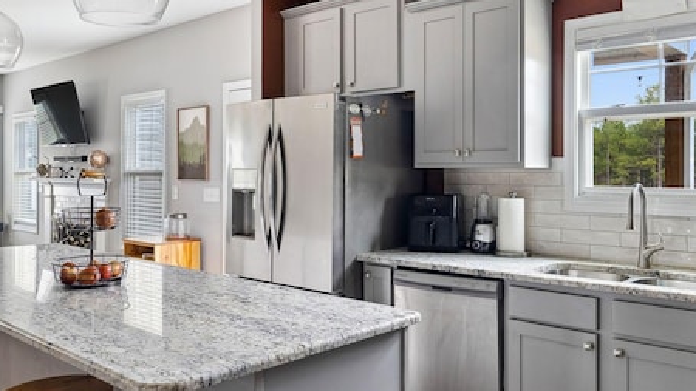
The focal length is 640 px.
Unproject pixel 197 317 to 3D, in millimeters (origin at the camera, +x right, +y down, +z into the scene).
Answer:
(-454, 367, 1950)

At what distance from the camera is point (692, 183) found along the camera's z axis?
309cm

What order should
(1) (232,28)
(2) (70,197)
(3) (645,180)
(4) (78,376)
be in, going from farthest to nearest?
(2) (70,197) > (1) (232,28) > (3) (645,180) > (4) (78,376)

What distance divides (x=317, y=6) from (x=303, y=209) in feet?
4.45

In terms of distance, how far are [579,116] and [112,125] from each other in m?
5.17

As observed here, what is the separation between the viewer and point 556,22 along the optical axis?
3398 mm

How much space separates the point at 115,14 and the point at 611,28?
2.38 meters

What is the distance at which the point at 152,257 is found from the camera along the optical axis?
18.8 feet

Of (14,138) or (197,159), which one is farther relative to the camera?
(14,138)

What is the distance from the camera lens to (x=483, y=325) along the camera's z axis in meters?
3.02

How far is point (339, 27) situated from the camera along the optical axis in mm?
3926

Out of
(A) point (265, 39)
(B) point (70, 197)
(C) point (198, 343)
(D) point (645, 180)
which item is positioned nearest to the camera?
(C) point (198, 343)

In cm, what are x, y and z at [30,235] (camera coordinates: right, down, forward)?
(-418, 52, 844)

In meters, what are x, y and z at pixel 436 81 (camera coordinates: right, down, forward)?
(0.49, -0.63, 3.52)

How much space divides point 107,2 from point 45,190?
21.9 feet

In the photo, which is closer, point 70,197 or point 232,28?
point 232,28

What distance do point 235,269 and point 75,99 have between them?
4.12 metres

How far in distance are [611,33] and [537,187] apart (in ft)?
2.89

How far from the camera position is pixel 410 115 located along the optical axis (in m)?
3.86

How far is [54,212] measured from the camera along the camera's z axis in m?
7.61

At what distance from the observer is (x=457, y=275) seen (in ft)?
10.3

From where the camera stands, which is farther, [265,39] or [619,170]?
[265,39]

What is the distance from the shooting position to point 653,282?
9.61 feet
